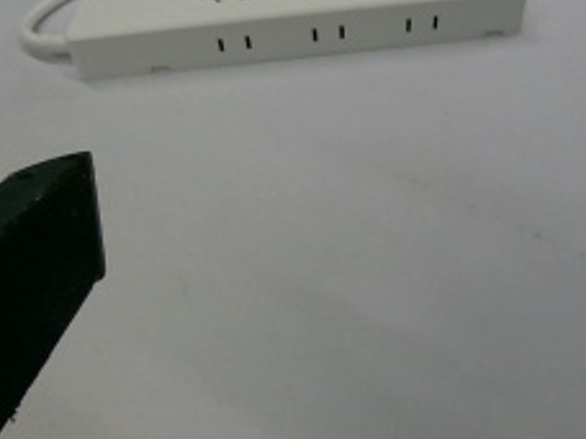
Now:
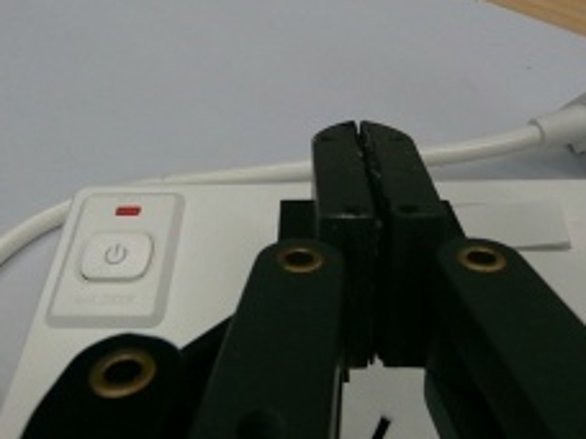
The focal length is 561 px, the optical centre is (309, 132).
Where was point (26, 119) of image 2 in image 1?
out of view
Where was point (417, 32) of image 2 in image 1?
out of view
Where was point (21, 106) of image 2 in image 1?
out of view
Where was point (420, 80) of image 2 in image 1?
out of view
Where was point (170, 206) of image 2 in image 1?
out of view
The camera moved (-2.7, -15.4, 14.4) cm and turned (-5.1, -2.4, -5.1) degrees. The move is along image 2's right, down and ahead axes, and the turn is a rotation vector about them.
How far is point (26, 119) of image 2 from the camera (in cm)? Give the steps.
Match in image 1: out of view, so can't triangulate
Estimated depth ≈ 21.5 cm
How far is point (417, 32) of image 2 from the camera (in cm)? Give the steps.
Match in image 1: out of view, so can't triangulate
Estimated depth ≈ 24.0 cm
